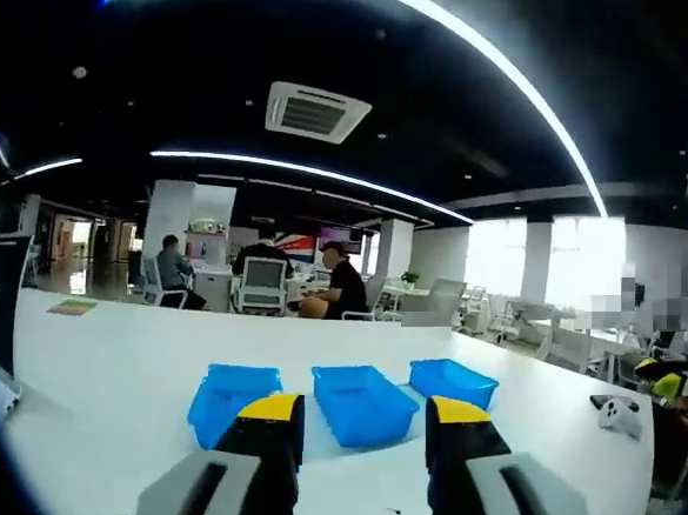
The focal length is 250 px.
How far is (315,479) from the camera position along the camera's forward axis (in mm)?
190

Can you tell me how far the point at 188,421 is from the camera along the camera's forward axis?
0.19m

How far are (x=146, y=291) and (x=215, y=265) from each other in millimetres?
1438

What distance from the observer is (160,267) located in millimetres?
2143

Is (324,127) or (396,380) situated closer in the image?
(396,380)

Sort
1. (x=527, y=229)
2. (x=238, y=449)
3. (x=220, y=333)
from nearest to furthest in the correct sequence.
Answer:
(x=238, y=449), (x=220, y=333), (x=527, y=229)

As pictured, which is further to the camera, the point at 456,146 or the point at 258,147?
the point at 258,147

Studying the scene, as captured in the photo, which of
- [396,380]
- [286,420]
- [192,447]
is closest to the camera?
[286,420]

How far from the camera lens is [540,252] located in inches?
143.33

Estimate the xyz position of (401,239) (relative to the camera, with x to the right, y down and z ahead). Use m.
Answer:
(1.287, -0.421, 5.476)

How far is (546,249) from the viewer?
3.54 metres

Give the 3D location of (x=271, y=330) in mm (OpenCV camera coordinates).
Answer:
(-241, 235, 763)

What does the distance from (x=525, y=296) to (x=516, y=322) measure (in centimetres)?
55.7

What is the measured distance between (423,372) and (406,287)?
402.2 centimetres

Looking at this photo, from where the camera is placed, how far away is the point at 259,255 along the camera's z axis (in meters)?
2.52

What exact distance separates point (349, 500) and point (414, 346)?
667 millimetres

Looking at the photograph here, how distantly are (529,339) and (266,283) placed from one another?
4335 mm

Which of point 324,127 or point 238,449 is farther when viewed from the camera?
point 324,127

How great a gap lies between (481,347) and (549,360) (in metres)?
1.38

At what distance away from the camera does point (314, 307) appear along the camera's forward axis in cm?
213.3

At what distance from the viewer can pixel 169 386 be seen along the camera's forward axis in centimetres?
30.9

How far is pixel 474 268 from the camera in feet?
15.77

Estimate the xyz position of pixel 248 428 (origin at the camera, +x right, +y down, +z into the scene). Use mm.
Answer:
(-38, 63, 73)
